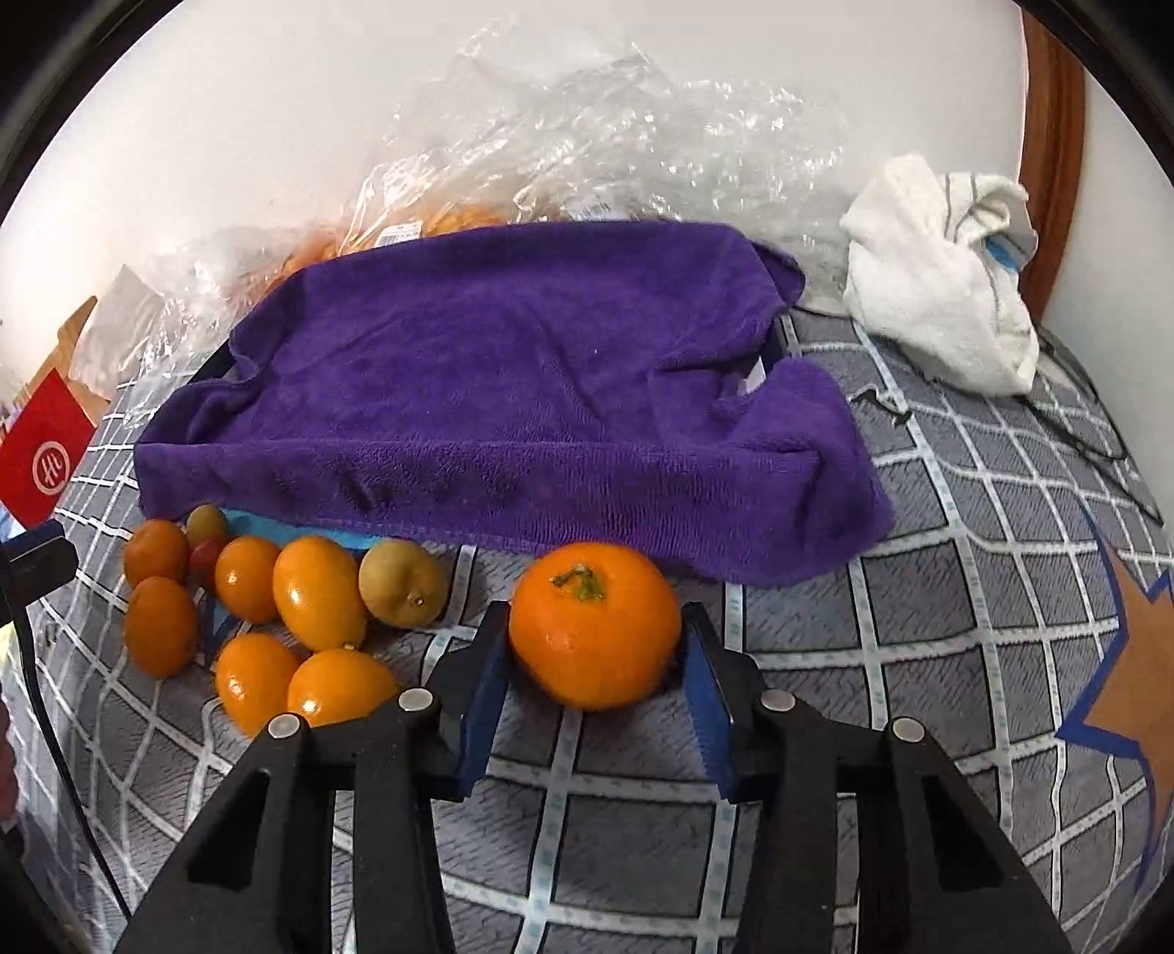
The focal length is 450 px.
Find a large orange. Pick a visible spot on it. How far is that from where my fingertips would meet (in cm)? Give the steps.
Where the fingertips would meet: at (600, 624), depth ~ 12.9 cm
Large orange: at (595, 635), depth ~ 9.1 cm
Ahead = object depth - fingertip depth = 9.1 - 12.9 = -3.8 cm
Right of the fingertips ~ -0.1 cm
Down from the fingertips ~ -0.8 cm
Distance = sqrt(ahead**2 + right**2 + down**2) = sqrt((-3.8)**2 + (-0.1)**2 + (-0.8)**2) = 3.9 cm
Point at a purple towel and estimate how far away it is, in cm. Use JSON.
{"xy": [514, 382], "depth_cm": 19.2}
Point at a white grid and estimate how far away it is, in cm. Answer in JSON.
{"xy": [918, 573], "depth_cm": 12.1}
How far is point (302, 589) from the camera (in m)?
0.111
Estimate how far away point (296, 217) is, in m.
0.368
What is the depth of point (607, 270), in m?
0.249
